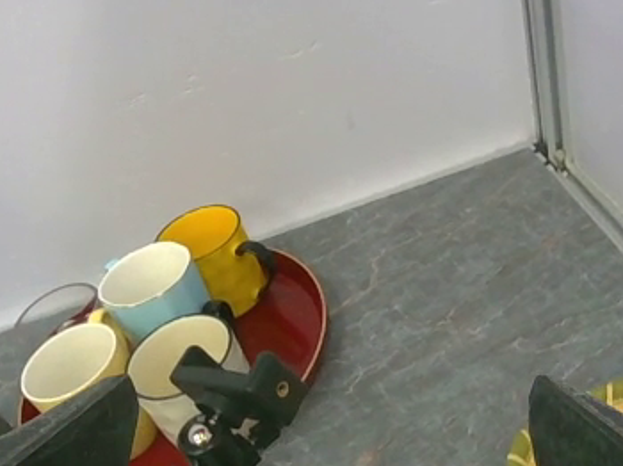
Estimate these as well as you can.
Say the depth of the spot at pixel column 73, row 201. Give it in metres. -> 0.771
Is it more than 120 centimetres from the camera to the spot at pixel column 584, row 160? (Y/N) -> N
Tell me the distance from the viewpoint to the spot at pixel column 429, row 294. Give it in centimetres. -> 63.4
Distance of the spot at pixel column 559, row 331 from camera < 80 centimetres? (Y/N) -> Y
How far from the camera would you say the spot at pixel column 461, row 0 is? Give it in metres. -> 0.718
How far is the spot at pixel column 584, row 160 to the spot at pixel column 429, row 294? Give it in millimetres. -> 241
